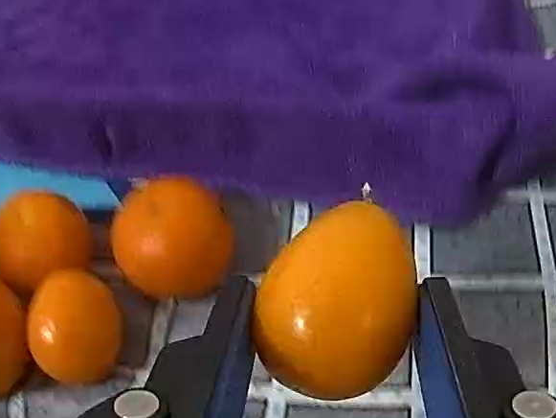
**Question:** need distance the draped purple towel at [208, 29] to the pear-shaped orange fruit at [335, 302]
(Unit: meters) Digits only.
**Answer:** 0.203

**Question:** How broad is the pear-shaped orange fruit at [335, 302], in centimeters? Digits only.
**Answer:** 3.0

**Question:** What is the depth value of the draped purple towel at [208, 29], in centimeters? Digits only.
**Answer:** 27.8

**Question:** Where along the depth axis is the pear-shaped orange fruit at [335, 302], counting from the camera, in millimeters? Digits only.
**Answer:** 103

